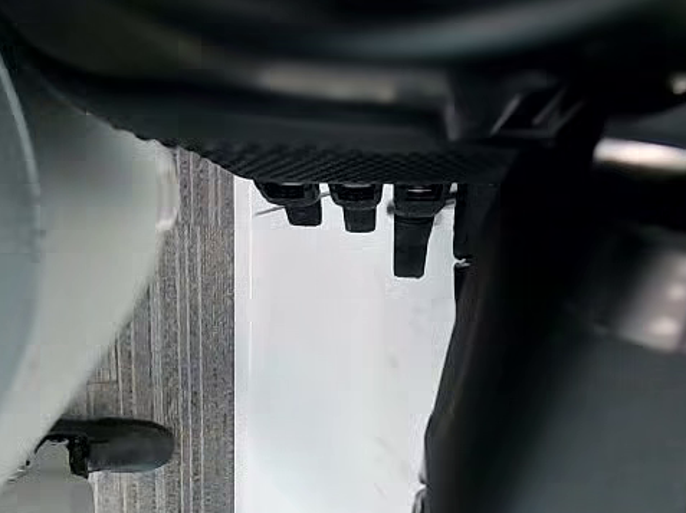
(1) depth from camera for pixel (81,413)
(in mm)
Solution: Estimated at 600 mm.
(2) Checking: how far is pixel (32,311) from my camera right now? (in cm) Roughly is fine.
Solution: About 10 cm from the camera.
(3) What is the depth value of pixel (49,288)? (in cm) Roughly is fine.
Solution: Close to 10 cm.
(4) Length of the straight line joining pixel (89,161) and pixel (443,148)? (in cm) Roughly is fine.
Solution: Somewhere around 8 cm.
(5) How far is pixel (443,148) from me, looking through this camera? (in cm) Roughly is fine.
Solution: I'd say 6 cm.
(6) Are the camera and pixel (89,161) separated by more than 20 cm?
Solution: no
